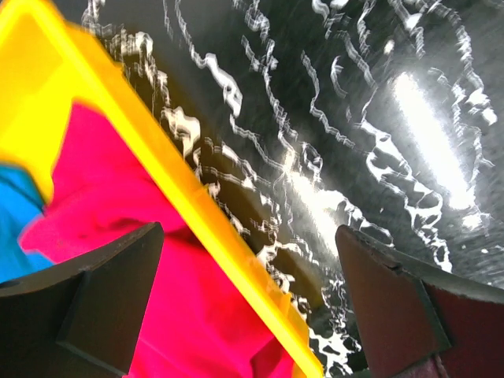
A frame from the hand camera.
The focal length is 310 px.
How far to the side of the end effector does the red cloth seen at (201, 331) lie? Left by 0.04 meters
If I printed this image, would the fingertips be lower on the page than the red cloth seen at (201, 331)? No
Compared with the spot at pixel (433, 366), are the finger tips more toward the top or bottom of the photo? Top
